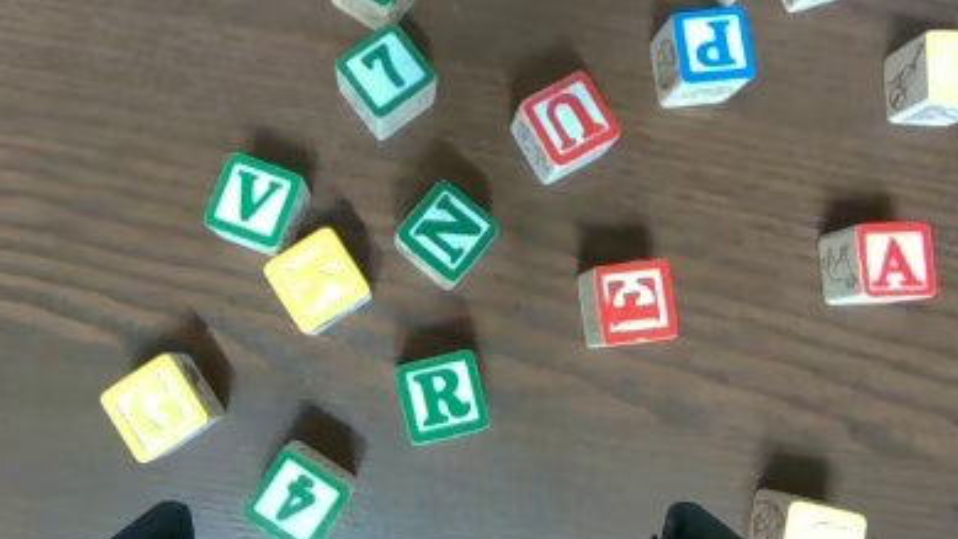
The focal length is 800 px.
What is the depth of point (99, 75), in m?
0.34
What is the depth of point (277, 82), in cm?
34.1
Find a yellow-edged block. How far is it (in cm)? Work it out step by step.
Location: (311, 274)
Opposite edges: (295, 247), (339, 315)
Size in the image = sqrt((339 - 295)^2 + (315 - 247)^2) = 81 px
Real size: about 3.1 cm
Distance = focal length * real size / size in the image = 800 * 3.1 / 81 = 30.6 cm
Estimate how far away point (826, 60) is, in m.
0.35
